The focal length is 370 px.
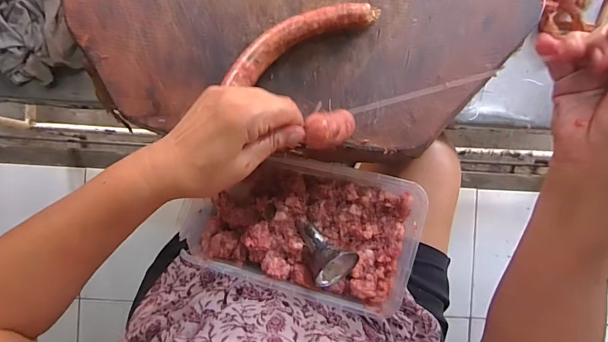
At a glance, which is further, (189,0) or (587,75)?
(189,0)

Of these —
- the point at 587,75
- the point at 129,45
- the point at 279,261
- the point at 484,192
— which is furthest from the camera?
the point at 484,192

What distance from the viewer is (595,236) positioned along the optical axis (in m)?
0.30

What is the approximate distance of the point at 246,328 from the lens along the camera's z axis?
33.5 cm

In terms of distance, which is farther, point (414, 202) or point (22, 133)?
point (22, 133)

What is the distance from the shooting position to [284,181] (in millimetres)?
457

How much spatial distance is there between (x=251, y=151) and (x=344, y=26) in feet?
0.55

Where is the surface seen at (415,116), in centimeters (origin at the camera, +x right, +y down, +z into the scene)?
(11.2, -5.5, 37.7)

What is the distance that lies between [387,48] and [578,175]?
0.20 m

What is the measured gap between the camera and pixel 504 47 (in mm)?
383

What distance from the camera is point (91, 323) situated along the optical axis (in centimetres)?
113.0

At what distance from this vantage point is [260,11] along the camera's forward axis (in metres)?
0.37

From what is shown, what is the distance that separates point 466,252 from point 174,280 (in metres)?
0.99

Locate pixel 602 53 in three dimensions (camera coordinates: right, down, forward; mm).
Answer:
(222, -88, 283)

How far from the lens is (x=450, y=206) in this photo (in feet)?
1.62

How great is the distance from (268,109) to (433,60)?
0.658 ft

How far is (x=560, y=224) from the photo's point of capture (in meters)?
0.32

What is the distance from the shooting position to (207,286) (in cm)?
44.5

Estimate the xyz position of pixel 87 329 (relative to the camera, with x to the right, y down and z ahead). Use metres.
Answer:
(-0.667, 0.490, 1.120)

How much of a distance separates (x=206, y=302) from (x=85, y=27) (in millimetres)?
312

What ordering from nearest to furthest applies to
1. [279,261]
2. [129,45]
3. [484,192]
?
[129,45], [279,261], [484,192]

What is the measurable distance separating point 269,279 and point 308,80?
0.721ft

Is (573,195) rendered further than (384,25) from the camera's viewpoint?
No
